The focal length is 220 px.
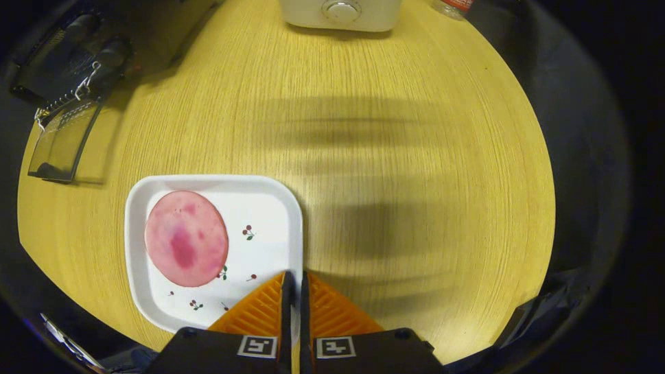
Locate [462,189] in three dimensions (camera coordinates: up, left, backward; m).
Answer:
(-0.002, -0.098, -0.145)

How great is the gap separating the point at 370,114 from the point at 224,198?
0.124 meters

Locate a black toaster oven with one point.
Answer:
[130, 23]

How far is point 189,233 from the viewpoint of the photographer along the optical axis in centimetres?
12.6

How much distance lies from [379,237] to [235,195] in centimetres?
10.0

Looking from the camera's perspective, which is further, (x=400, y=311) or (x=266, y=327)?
(x=400, y=311)

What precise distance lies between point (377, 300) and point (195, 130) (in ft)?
0.646

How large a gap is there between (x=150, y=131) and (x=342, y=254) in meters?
0.202

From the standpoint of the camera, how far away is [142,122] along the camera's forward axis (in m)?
0.147

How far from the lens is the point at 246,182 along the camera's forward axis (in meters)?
0.131

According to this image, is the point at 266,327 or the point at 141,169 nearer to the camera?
the point at 266,327

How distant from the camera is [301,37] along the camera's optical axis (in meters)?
0.172

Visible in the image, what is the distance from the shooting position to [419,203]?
14.1 cm

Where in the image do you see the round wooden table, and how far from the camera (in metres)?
[405,174], 0.144 metres

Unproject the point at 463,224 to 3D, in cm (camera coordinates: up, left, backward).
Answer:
(-3.2, -9.8, -14.0)

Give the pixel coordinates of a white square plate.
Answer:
(268, 208)

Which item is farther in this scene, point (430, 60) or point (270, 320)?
point (430, 60)

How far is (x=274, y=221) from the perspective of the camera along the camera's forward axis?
136 millimetres

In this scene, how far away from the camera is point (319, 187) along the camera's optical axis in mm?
141

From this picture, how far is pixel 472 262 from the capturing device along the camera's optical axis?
5.33 inches
